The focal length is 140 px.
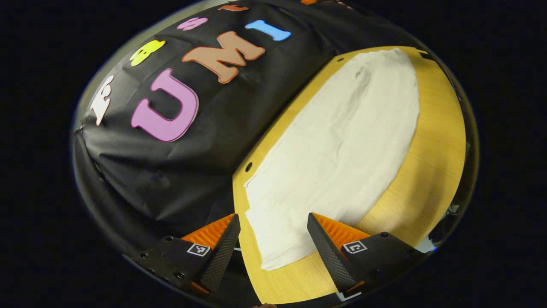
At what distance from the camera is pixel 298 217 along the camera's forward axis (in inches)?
9.51

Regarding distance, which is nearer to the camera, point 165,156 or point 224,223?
point 224,223

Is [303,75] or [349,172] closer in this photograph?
[349,172]

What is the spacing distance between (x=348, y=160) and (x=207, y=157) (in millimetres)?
619

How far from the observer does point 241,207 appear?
50.1 centimetres

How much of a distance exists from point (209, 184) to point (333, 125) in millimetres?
681

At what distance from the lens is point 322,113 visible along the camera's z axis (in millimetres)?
386

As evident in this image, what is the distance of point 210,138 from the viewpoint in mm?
598

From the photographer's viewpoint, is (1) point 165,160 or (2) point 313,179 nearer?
(2) point 313,179

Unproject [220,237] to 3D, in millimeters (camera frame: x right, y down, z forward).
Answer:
(-45, 78, 91)

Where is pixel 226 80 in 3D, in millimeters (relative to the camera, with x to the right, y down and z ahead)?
(-205, -384, 495)

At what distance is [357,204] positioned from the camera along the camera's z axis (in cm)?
16.4

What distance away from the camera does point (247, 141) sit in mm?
725

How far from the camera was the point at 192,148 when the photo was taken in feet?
1.86

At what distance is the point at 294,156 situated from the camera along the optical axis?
38.0cm

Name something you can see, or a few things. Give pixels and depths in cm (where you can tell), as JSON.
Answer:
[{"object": "cream woven trousers", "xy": [337, 145], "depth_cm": 26.4}, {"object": "wood-grain tabletop", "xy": [435, 141]}]

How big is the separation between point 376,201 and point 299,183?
18.1 cm

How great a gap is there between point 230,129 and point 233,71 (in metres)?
0.32
